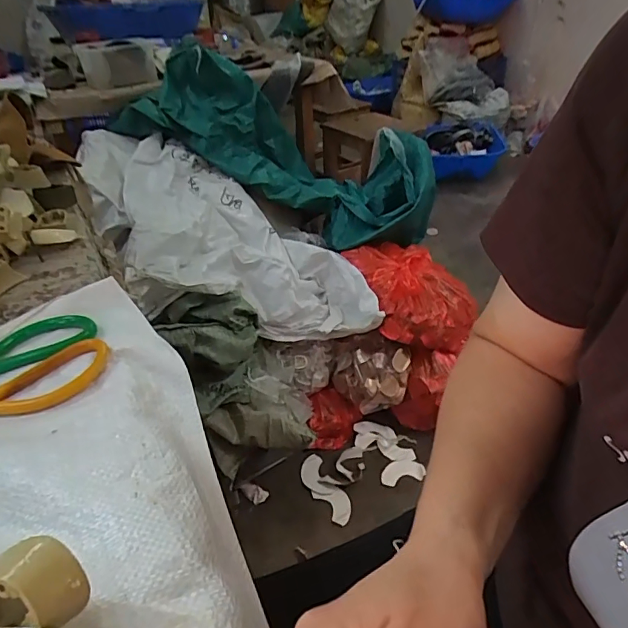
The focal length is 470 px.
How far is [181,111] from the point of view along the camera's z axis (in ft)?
3.984

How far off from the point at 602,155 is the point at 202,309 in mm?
774

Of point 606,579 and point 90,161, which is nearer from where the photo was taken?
point 606,579

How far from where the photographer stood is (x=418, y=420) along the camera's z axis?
1184mm

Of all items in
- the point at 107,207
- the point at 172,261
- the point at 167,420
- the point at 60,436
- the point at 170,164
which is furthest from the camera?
the point at 170,164

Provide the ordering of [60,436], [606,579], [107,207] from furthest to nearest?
[107,207]
[60,436]
[606,579]

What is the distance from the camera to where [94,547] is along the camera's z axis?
0.255 metres

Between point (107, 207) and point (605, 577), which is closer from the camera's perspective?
point (605, 577)

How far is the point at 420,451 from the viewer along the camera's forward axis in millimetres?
1147

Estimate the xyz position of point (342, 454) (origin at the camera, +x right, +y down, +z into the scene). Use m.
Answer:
(0.068, 0.339, 1.138)

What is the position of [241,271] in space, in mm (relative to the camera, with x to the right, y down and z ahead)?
(-156, -91, 1019)

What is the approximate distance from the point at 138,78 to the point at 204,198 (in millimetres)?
445

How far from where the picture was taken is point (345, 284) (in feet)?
3.715

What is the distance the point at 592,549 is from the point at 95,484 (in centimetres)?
27.6

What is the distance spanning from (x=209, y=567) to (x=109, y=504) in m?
0.070

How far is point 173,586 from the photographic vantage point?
0.240 meters

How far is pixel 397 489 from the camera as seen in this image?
3.475 feet

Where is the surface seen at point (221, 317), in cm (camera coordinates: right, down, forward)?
(-17.7, 0.8, 90.6)

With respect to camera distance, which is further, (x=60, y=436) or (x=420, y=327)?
(x=420, y=327)

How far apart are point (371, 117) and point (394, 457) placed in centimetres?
175.7

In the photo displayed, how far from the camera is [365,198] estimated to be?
1366 millimetres

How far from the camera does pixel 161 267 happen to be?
0.861 metres

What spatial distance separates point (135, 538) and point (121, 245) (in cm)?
93.4
